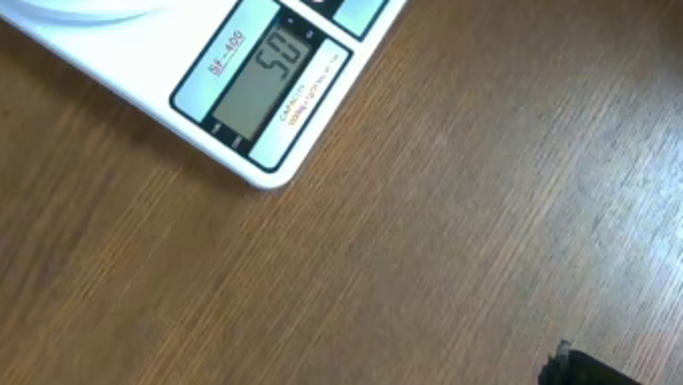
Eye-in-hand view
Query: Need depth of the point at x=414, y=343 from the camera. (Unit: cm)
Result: 29.6
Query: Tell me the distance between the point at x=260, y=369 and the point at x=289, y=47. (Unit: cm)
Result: 14.0
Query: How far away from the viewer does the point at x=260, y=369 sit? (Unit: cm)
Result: 28.2
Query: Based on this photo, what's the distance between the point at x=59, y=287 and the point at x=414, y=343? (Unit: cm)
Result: 15.6
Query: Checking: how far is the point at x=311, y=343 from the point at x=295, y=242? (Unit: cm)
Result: 4.4
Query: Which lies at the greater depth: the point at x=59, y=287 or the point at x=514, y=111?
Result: point at x=514, y=111
